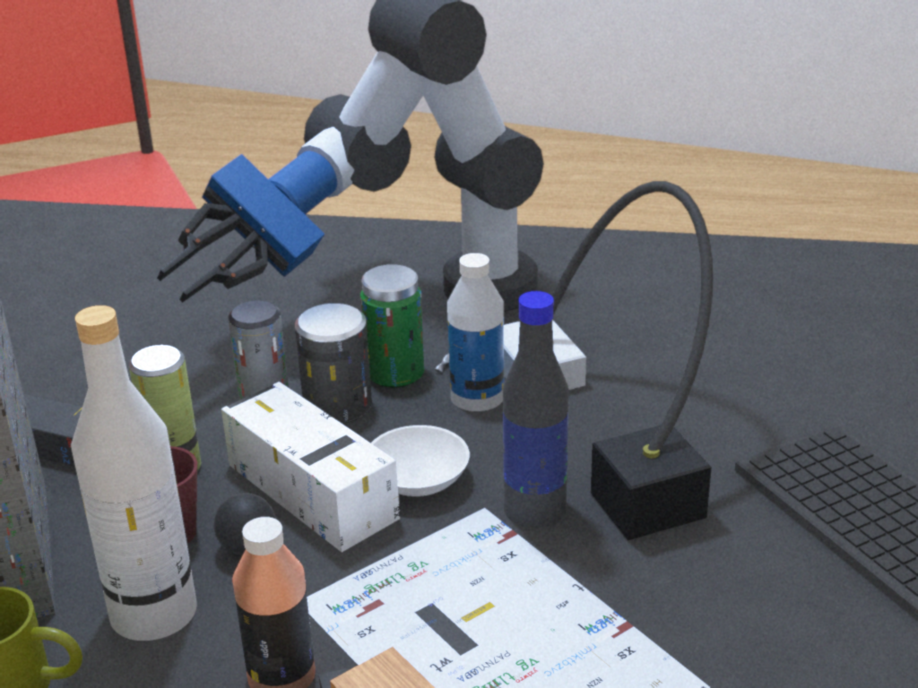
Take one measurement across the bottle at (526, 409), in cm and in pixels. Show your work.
True size ≈ 5.8 cm
Endpoints: (503, 409), (567, 409)
Apparent size = 567 − 503 = 64 px
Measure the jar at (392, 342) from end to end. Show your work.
True size ≈ 13.4 cm
Endpoints: (389, 265), (395, 387)
Apparent size = √((395 − 389)² + (387 − 265)²) = 122 px
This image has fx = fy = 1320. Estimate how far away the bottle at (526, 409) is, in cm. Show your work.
Depth = focal length × true size ÷ apparent size = 1320 × 5.8 ÷ 64 = 119.6 cm
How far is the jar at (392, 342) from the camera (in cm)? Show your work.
Depth = focal length × true size ÷ apparent size = 1320 × 13.4 ÷ 122 = 145.0 cm
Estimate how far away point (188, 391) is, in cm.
129.0
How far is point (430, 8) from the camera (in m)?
1.362
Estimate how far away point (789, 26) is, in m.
3.769
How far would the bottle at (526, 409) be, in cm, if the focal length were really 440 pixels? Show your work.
Depth = focal length × true size ÷ apparent size = 440 × 5.8 ÷ 64 = 39.9 cm
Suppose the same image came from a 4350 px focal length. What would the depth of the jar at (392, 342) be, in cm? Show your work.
Depth = focal length × true size ÷ apparent size = 4350 × 13.4 ÷ 122 = 477.8 cm
